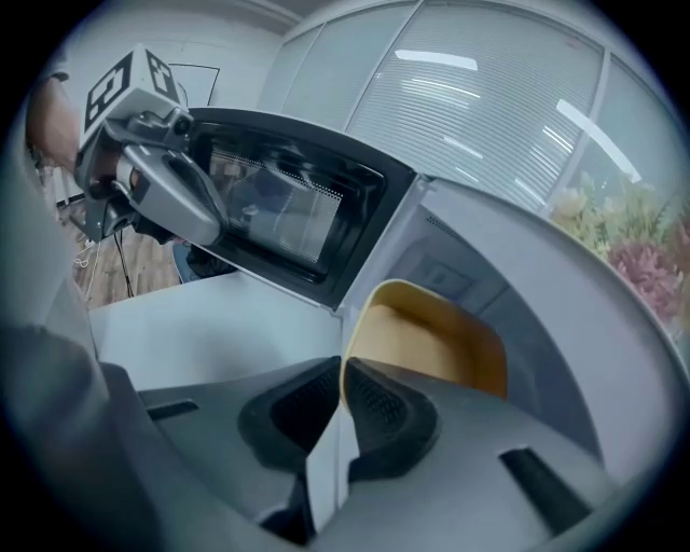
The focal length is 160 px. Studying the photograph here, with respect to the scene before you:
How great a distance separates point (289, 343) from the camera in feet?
0.720

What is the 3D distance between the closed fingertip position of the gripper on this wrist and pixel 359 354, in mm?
37

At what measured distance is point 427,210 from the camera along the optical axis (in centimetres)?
13.9

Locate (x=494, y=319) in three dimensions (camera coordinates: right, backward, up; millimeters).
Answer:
(313, -267, -92)

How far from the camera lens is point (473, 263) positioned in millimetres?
213

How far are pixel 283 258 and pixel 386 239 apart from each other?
0.162 m

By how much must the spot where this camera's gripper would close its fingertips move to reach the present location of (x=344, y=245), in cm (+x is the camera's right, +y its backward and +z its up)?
(0.5, -10.4, 9.4)

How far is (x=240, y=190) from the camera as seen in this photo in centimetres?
19.5

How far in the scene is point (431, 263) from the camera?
0.229 meters

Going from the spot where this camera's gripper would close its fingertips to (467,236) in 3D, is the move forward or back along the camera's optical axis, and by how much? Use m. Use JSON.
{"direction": "back", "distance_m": 0.023}

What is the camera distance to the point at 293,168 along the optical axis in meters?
0.169

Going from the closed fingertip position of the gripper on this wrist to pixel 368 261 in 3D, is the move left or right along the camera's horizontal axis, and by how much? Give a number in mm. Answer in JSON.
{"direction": "right", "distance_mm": 36}

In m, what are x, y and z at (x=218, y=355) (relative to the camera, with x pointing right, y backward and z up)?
(-0.163, -0.163, -0.100)

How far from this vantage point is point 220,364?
0.157 meters

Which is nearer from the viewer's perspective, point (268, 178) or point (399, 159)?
point (399, 159)

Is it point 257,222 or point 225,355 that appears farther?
point 257,222

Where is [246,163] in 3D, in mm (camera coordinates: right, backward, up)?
(-133, -170, 151)

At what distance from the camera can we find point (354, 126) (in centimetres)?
76.5

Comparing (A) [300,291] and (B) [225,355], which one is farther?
(A) [300,291]

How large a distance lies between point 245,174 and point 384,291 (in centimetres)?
23.4

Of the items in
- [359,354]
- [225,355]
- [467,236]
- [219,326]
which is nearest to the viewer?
[467,236]

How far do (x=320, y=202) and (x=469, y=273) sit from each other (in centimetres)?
25.6

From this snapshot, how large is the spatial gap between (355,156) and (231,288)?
0.869ft

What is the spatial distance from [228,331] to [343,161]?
258 mm

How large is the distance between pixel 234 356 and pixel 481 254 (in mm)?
264

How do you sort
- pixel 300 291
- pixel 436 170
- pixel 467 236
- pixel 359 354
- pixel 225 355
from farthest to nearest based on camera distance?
pixel 436 170 → pixel 300 291 → pixel 225 355 → pixel 359 354 → pixel 467 236

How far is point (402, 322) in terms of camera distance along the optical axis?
153 millimetres
